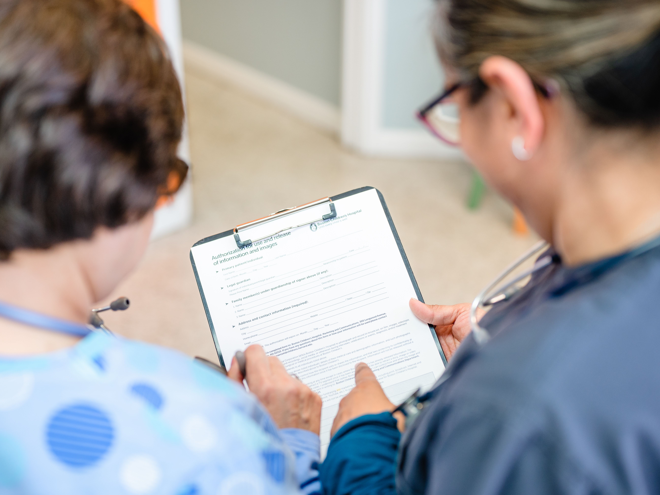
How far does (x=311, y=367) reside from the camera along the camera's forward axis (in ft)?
2.85

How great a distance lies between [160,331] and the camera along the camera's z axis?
188 cm

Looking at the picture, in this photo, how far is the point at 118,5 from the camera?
21.1 inches

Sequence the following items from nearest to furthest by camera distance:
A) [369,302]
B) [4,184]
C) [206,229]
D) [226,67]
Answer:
[4,184], [369,302], [206,229], [226,67]

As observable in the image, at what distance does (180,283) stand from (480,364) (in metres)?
1.68

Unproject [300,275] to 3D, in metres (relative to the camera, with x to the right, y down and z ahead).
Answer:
(-0.04, 0.04, 0.87)

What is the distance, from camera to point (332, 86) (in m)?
2.91

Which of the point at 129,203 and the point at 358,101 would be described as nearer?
the point at 129,203

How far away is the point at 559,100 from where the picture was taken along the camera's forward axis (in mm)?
500

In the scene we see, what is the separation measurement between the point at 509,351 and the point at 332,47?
8.23 feet

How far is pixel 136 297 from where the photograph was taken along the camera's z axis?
79.1 inches

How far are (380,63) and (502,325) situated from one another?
2.13 metres

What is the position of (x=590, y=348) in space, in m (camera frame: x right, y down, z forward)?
(0.21, 0.08, 0.48)

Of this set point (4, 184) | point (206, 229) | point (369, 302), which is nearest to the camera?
point (4, 184)

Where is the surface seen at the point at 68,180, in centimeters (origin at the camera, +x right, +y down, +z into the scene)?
(-22, -6, 49)

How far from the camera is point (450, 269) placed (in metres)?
2.13

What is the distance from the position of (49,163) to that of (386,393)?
0.58 meters

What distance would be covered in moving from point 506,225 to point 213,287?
1.72m

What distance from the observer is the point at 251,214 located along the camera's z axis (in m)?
2.38

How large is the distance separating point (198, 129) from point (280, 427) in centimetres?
248

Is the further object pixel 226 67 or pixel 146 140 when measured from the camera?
pixel 226 67

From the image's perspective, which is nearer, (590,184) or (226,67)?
(590,184)

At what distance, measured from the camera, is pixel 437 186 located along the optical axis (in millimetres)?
2573
